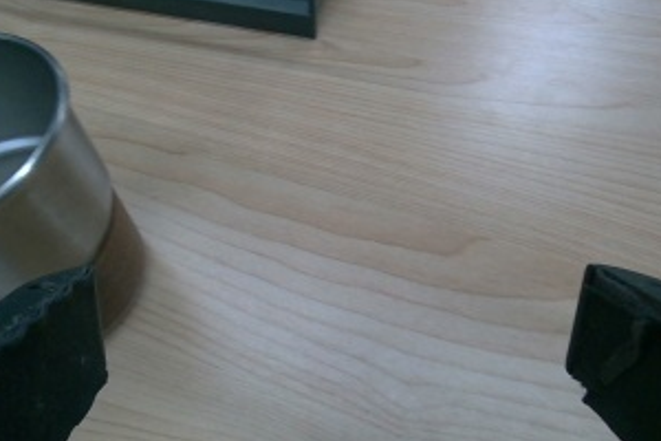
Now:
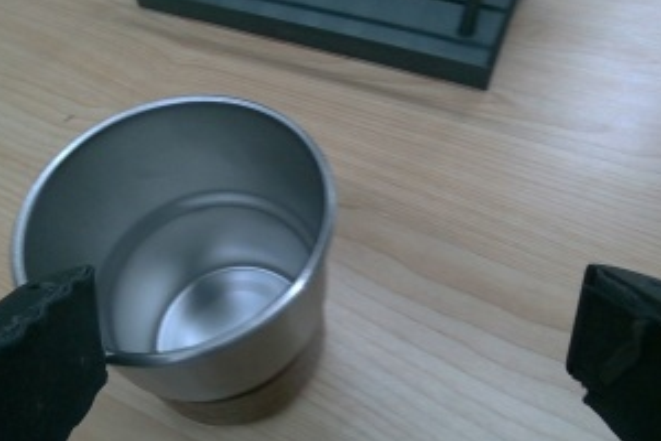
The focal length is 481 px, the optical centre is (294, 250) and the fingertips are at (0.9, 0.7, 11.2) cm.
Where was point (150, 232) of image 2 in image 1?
out of view
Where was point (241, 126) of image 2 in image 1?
[14, 64]
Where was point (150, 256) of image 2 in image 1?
out of view
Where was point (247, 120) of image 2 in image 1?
[17, 56]
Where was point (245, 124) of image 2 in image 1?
[17, 61]
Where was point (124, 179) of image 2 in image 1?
out of view
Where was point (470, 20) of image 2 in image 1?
out of view
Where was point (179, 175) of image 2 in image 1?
out of view
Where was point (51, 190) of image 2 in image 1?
out of view
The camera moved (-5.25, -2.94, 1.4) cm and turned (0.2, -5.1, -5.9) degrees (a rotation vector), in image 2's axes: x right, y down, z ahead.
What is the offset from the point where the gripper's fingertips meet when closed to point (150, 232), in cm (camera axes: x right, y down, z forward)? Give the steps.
In image 1: out of view, so can't triangulate
Depth by eye ≈ 16.8 cm
Right of the camera = (x - centre x) × depth / focal length = (150 - 294) × 16.8 / 481 = -5.0 cm
Down from the camera = (y - centre y) × depth / focal length = (232 - 250) × 16.8 / 481 = -0.6 cm
From the fingertips = (right, down, depth) - fingertips = (-5.0, -0.6, 16.8) - (0.9, 0.7, 11.2) = (-5.9, -1.3, 5.6) cm
Would closing now pinch that exact spot? no
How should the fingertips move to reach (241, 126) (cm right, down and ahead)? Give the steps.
In image 1: (14, 64)
Lens distortion: small
Without the rotation = (14, 64) rotated by (-0.2, 5.1, 5.9) degrees = (88, 50)
Parallax in x = 88 - 241 = -153 px
Pixels from centre = 88 - 294 = -206 px
Depth = (focal length × move right - pixels from centre × move ahead) / parallax = (481 × (-5.25) - (-206) × 1.4) / (-153) = (-2525.25 - (-288.4)) / (-153) = -2236.85 / (-153) = 14.6 cm
Right of the camera = (x - centre x) × depth / focal length = (241 - 294) × 14.6 / 481 = -1.6 cm
Down from the camera = (y - centre y) × depth / focal length = (126 - 250) × 14.6 / 481 = -3.8 cm
From the fingertips = (right, down, depth) - fingertips = (-1.6, -3.8, 14.6) - (0.9, 0.7, 11.2) = (-2.5, -4.5, 3.4) cm
Would closing now pinch that exact spot? no
